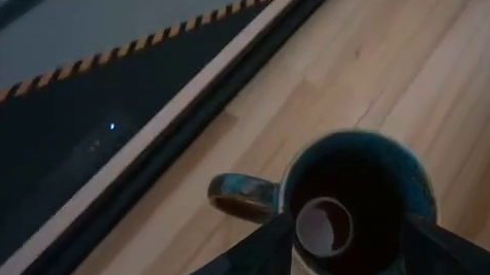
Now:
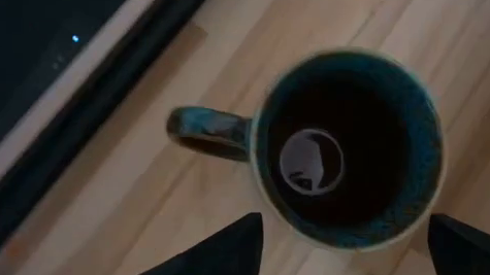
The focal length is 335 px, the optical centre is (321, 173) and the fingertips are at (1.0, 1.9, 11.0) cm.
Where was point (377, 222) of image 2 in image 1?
[383, 273]
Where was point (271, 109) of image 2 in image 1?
[294, 176]
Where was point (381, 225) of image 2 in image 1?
[387, 274]
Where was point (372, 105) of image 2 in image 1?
[375, 174]
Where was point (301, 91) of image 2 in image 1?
[317, 163]
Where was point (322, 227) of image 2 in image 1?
out of view
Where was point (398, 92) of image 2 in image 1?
[395, 162]
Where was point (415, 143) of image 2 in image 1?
[412, 204]
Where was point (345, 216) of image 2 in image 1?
[354, 272]
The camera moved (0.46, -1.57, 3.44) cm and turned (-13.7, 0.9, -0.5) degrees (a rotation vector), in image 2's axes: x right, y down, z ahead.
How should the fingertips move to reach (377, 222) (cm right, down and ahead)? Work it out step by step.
Same point in image 1: (383, 273)
Lens distortion: small
Without the rotation = (383, 273) rotated by (13.7, -0.9, 0.5) degrees = (375, 190)
Parallax in y = 190 - 222 = -32 px
Pixels from centre = 190 - 173 = 17 px
Depth = (focal length * move down - pixels from centre * move ahead) / parallax = (335 * (-1.57) - 17 * 3.44) / (-32) = (-525.95 - 58.48) / (-32) = -584.43 / (-32) = 18.3 cm
Right of the camera = (x - centre x) * depth / focal length = (377 - 321) * 18.3 / 335 = 3.1 cm
Down from the camera = (y - centre y) * depth / focal length = (222 - 173) * 18.3 / 335 = 2.7 cm
From the fingertips = (right, down, depth) - fingertips = (3.1, 2.7, 18.3) - (1.0, 1.9, 11.0) = (2.1, 0.8, 7.3) cm
Would closing now pinch that exact spot? no
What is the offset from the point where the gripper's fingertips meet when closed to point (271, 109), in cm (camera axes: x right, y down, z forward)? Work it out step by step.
Same point in image 1: (294, 176)
Lens distortion: small
Without the rotation = (294, 176) rotated by (13.7, -0.9, 0.5) degrees = (288, 94)
Parallax in x = 288 - 271 = 17 px
Pixels from centre = 288 - 321 = -33 px
Depth = (focal length * move right - pixels from centre * move ahead) / parallax = (335 * 0.46 - (-33) * 3.44) / 17 = (154.1 - (-113.52)) / 17 = 267.62 / 17 = 15.7 cm
Right of the camera = (x - centre x) * depth / focal length = (271 - 321) * 15.7 / 335 = -2.3 cm
Down from the camera = (y - centre y) * depth / focal length = (109 - 173) * 15.7 / 335 = -3.0 cm
From the fingertips = (right, down, depth) - fingertips = (-2.3, -3.0, 15.7) - (1.0, 1.9, 11.0) = (-3.3, -4.9, 4.7) cm
Would closing now pinch that exact spot? no
